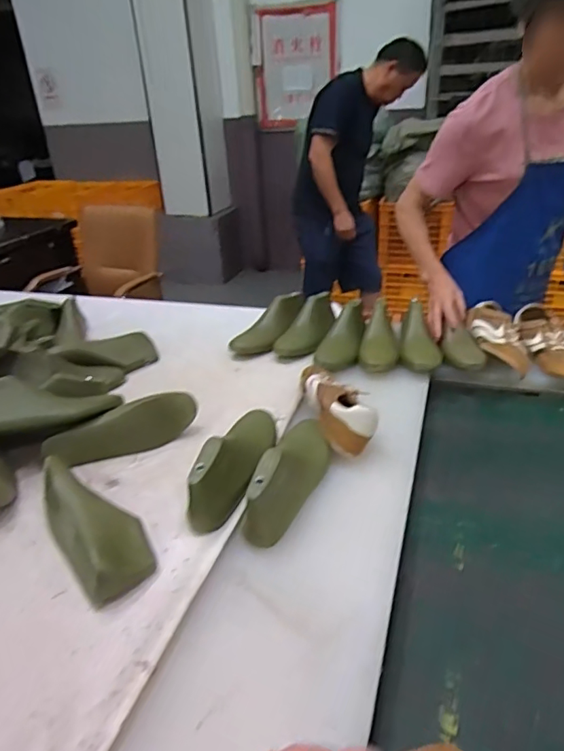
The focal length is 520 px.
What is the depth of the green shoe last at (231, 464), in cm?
84.2
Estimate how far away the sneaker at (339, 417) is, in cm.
97.7
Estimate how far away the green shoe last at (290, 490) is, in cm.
80.0
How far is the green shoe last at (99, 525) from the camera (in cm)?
73.8
